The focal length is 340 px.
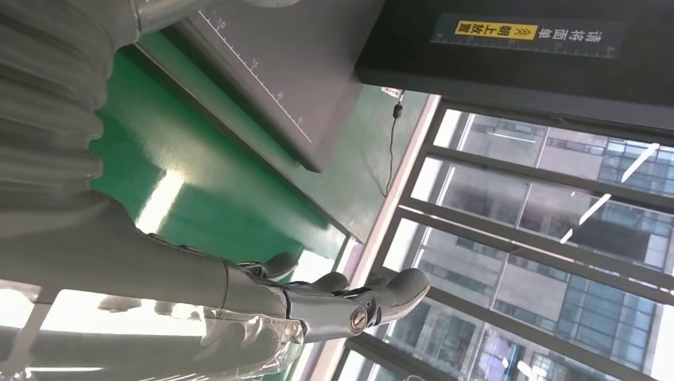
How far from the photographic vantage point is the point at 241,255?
44.4 centimetres
